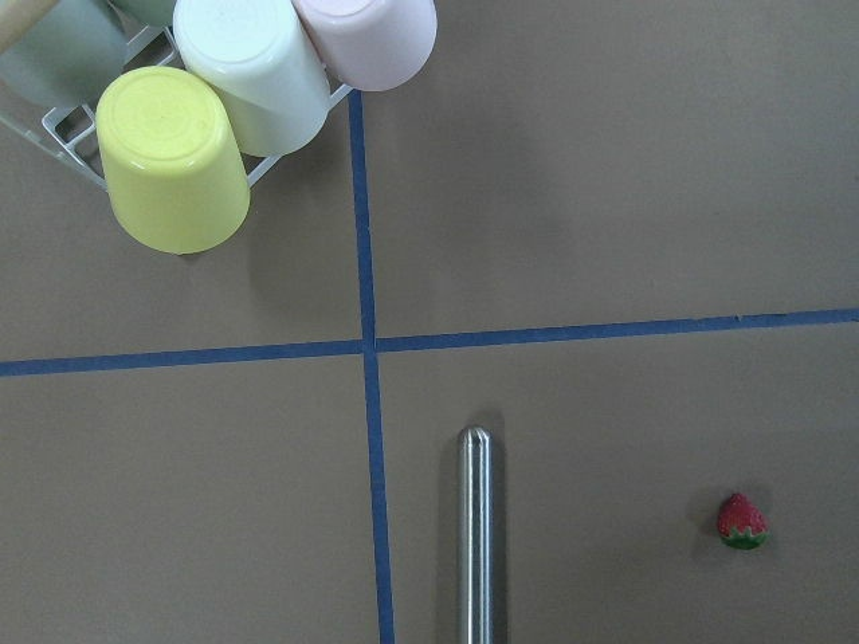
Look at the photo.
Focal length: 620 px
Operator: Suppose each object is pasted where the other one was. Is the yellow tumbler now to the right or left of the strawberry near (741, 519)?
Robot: Right
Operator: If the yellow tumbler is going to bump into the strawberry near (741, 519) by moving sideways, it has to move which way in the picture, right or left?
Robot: Right
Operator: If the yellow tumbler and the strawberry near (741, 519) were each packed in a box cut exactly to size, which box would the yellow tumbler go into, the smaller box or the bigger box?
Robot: The bigger box
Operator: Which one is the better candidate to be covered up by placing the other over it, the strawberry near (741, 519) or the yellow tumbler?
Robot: The strawberry
